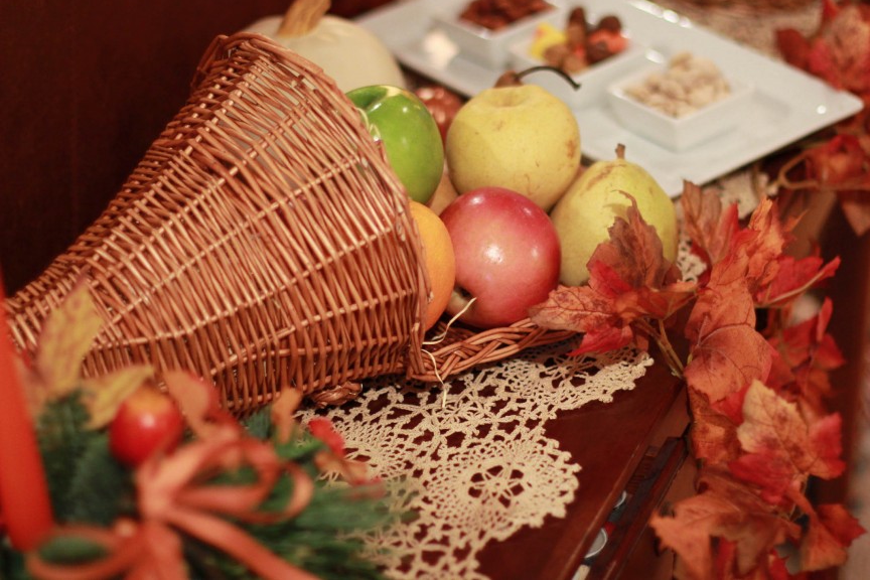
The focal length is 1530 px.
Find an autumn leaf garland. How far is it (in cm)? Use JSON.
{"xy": [729, 381], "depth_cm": 84.8}
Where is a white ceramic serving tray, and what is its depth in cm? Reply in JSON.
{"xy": [656, 31], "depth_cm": 120.3}
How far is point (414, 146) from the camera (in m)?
0.890
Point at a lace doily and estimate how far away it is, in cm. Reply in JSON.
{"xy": [473, 452], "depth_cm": 83.4}
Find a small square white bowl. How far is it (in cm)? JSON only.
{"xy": [682, 123], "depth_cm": 105.9}
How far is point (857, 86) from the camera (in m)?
1.118
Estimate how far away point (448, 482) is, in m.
0.815
